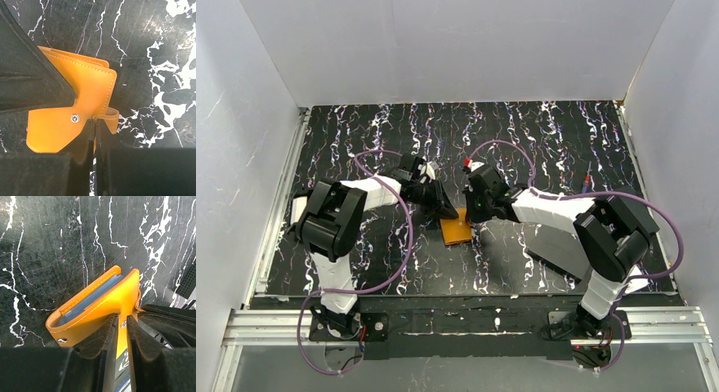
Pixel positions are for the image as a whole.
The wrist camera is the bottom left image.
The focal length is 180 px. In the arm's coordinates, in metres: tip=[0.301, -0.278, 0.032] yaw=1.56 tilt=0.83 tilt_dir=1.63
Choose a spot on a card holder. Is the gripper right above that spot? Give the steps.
Card holder: at (88, 308)
Spot straight below the gripper: (119, 315)
Error right in the picture ≈ -0.025 m
Error up in the picture ≈ 0.030 m
Picture right, in the arm's axes = (cos(yaw), sin(yaw)) = (cos(1.56), sin(1.56)) = (0.011, 1.000)
Picture up, in the arm's axes = (-sin(yaw), cos(yaw)) = (-1.000, 0.011)
Move = error right * picture right + error up * picture up = -0.025 * (0.011, 1.000) + 0.030 * (-1.000, 0.011) = (-0.030, -0.025) m
Goal = tip + move = (0.301, -0.278) + (-0.030, -0.025) = (0.271, -0.303) m
Length of the move = sqrt((-0.030)^2 + (-0.025)^2) = 0.039 m
Lined up (within 0.02 m)? 0.039 >= 0.02, so no
